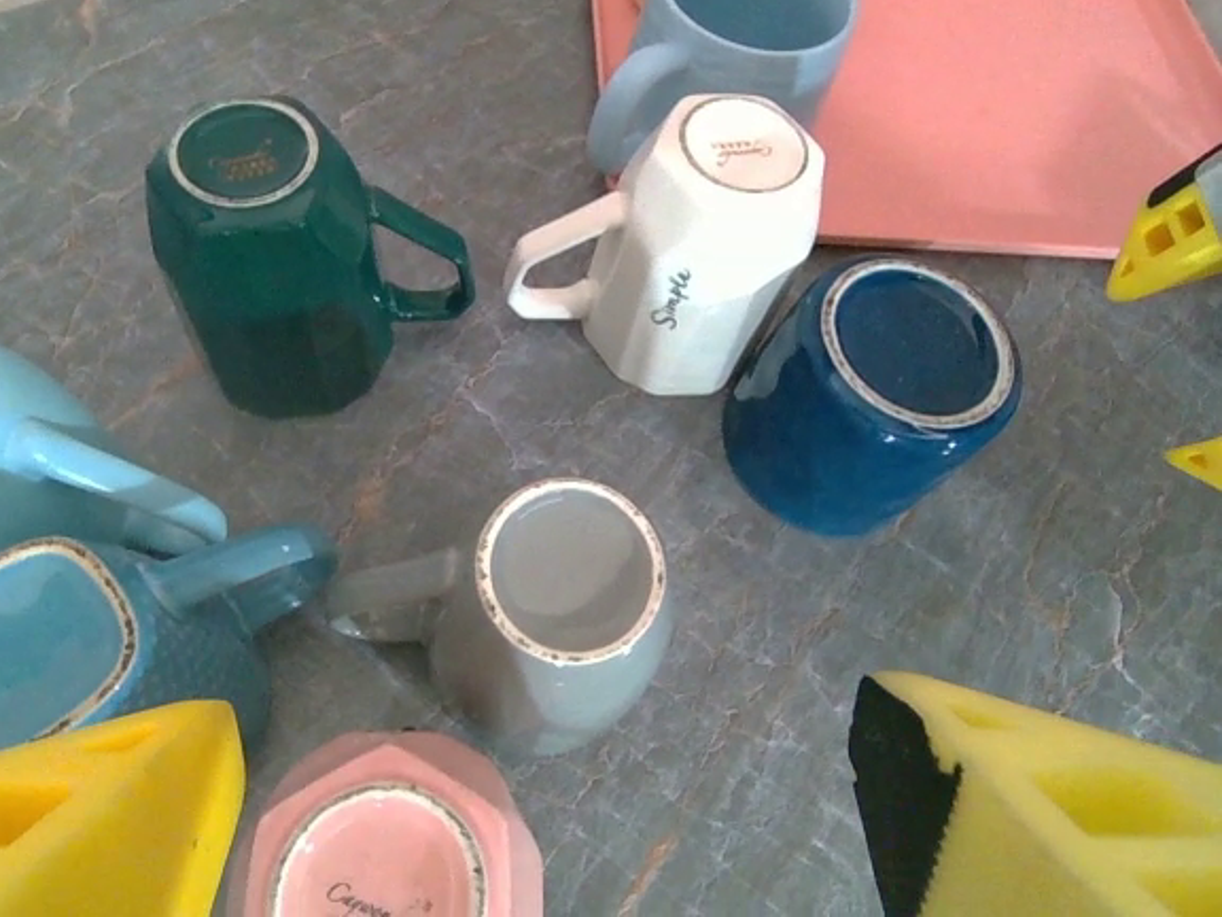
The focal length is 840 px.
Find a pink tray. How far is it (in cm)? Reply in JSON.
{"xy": [1032, 79], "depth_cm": 49.1}
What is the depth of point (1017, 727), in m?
0.08
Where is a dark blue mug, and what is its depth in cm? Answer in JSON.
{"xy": [885, 381], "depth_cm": 28.6}
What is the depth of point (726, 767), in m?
0.30
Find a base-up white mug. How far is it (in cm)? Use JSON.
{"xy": [705, 228], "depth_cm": 28.6}
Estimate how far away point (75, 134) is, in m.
0.41
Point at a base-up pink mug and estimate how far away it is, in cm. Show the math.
Location: (389, 822)
Endpoints: (257, 824), (525, 824)
Apparent span = 525 − 257 = 268 px
Real span ≈ 6.2 cm
Depth = focal length × real span ÷ apparent span = 840 × 6.2 ÷ 268 = 19.4 cm
